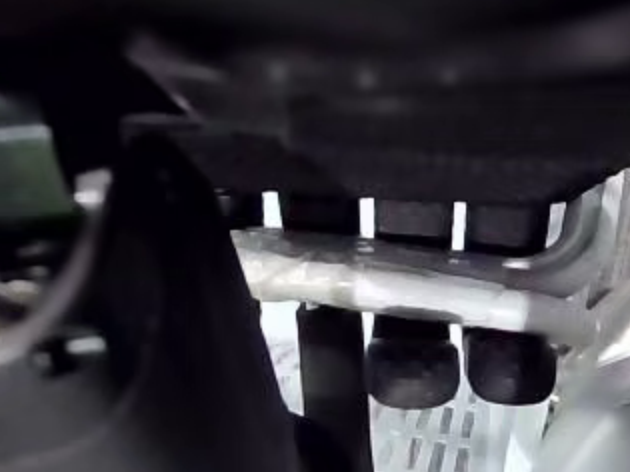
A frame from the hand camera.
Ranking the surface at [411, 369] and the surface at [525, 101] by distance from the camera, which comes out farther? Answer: the surface at [411, 369]
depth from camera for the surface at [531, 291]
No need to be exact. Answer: 9 cm
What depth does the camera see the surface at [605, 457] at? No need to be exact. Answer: 15 cm
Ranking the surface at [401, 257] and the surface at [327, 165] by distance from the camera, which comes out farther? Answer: the surface at [401, 257]
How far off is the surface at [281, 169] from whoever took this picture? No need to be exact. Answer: 7 cm
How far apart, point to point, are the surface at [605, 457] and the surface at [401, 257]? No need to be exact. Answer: 10 cm
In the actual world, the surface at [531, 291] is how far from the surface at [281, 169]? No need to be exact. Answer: 5 cm
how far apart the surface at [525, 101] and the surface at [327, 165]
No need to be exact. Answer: 2 cm
